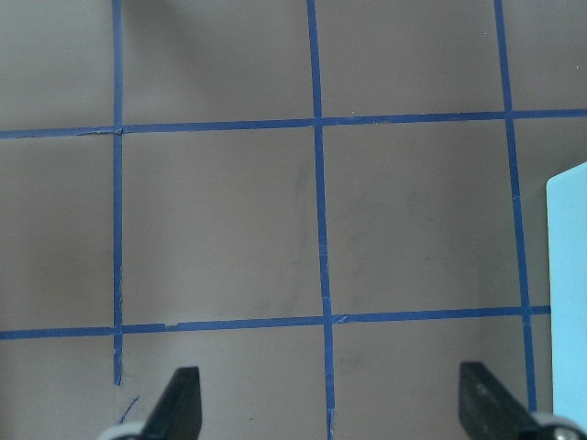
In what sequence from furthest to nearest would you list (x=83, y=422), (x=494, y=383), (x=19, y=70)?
(x=19, y=70), (x=83, y=422), (x=494, y=383)

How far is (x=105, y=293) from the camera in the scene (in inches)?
19.78

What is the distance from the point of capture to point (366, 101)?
1.726ft

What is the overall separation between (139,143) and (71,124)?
0.087m

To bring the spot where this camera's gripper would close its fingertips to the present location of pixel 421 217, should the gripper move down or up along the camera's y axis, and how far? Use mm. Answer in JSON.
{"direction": "up", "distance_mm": 59}

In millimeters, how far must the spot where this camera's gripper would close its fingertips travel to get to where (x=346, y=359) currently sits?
362

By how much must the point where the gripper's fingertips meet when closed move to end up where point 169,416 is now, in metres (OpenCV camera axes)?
(-0.045, -0.007, -0.047)

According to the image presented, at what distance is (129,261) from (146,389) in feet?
0.493

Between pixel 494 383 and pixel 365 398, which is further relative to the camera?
pixel 365 398

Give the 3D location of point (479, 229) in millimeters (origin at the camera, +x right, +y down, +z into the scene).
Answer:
(219, 15, 516)

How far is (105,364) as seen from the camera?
0.496 meters

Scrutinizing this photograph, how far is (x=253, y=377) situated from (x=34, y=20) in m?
0.517

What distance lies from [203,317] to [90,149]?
24.6cm

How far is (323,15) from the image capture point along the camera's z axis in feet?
1.750

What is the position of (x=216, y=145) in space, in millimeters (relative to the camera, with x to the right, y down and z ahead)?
(-100, -88, 519)

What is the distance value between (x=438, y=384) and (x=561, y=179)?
0.279 m

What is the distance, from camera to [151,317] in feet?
1.644

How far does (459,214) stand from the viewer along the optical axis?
51.7 centimetres

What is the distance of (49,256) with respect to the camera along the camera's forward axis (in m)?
0.505

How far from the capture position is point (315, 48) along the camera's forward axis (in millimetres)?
530

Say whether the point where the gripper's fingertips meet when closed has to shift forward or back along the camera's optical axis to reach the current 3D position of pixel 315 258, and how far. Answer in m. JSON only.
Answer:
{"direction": "forward", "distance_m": 0.351}

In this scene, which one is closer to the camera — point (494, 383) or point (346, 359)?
point (494, 383)

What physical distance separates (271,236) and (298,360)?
0.495 ft

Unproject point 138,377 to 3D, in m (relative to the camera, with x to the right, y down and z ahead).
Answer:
(-0.187, 0.188, 0.496)

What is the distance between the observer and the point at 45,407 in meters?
0.491

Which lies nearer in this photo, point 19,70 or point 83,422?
point 83,422

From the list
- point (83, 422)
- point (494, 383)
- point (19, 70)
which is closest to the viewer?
point (494, 383)
